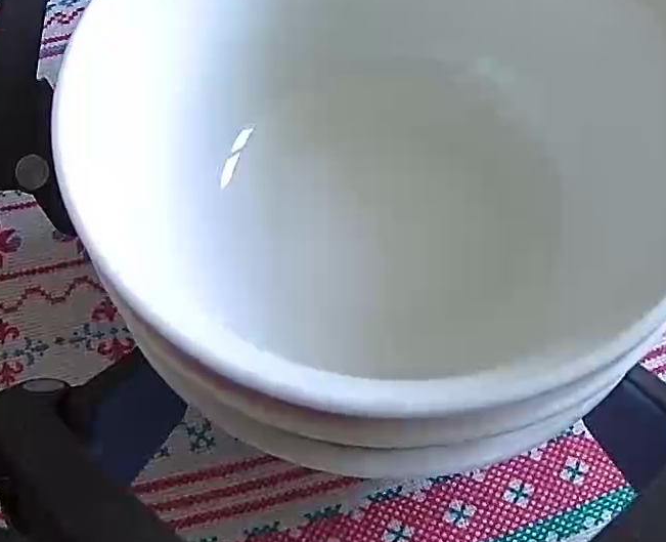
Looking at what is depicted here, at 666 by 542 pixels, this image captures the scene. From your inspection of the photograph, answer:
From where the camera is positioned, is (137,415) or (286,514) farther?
(286,514)

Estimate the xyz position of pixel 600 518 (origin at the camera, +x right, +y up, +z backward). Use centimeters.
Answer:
(6.1, -5.9, -16.4)

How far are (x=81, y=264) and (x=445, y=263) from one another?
0.102 m

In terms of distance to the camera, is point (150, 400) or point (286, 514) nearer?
point (150, 400)

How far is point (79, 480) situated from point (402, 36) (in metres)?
0.104

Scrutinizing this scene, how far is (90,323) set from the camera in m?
0.184

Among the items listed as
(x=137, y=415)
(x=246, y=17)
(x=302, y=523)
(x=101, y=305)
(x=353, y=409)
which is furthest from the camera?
(x=101, y=305)

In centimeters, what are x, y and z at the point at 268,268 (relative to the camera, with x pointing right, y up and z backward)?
(-1.1, 0.0, -13.6)

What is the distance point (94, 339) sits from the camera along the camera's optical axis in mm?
183

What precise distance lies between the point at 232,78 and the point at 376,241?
40 mm

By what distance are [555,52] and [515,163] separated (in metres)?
0.022

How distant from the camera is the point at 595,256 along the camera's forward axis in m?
0.120

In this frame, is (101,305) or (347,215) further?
(101,305)

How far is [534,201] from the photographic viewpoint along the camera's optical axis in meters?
0.135

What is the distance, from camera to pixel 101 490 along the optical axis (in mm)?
74

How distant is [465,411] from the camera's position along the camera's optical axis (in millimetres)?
82

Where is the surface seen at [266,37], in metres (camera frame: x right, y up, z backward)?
(-0.013, 0.043, -0.137)

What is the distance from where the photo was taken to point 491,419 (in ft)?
0.283

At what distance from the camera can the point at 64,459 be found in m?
0.080

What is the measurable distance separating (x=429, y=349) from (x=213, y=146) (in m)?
0.053

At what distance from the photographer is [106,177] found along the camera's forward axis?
0.106 m

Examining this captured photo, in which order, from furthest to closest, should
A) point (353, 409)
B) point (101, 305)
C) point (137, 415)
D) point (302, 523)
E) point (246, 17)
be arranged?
point (101, 305)
point (302, 523)
point (246, 17)
point (137, 415)
point (353, 409)

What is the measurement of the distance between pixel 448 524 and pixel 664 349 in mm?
72
